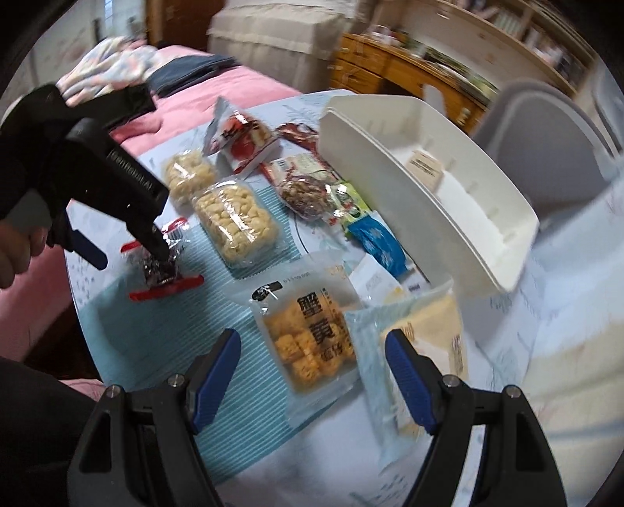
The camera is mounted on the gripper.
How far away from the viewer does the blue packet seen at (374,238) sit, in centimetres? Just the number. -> 24.8
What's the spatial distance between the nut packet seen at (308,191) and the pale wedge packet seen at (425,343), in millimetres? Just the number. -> 191
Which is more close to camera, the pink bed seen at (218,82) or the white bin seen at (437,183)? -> white bin
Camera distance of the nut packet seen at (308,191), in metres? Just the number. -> 0.252
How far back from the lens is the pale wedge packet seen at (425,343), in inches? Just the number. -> 6.8
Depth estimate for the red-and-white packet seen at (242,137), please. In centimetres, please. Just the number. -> 25.4
